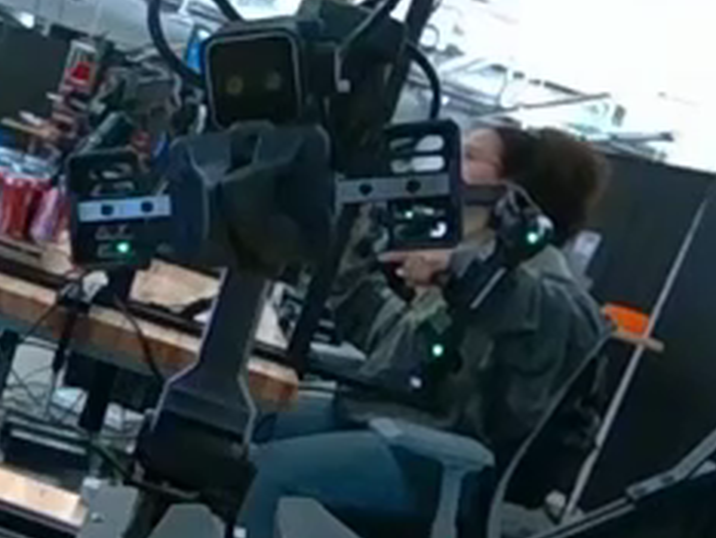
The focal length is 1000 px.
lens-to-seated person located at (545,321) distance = 2.03 m
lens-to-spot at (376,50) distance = 0.55 m
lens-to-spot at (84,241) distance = 0.49 m
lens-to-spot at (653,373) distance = 4.08 m
